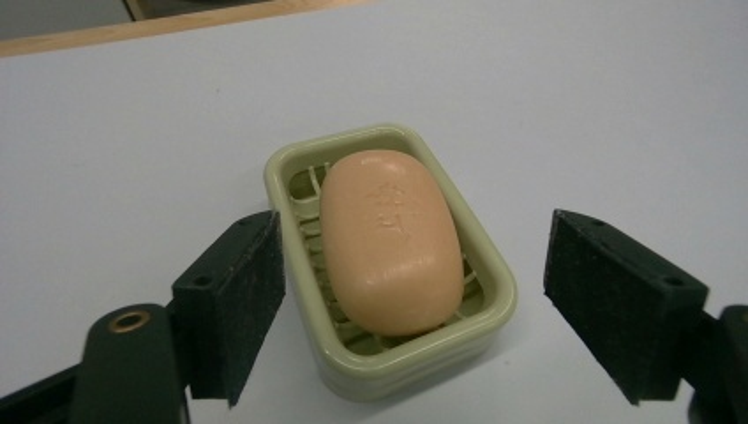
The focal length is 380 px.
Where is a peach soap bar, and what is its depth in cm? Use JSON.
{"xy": [390, 242], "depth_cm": 15.0}
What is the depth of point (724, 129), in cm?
27.1
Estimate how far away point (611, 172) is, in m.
0.242
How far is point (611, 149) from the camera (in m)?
0.255
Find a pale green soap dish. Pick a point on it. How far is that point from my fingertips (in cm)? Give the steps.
Where the fingertips would meet: at (406, 237), depth ≈ 11.4 cm
Pale green soap dish: at (369, 364), depth ≈ 13.7 cm
Forward = object depth − fingertip depth = 13.7 − 11.4 = 2.3 cm
Right of the fingertips ≈ -1.1 cm
Down from the fingertips ≈ 4.7 cm
Distance = √(forward² + right² + down²) = √(2.3² + (-1.1)² + 4.7²) = 5.3 cm
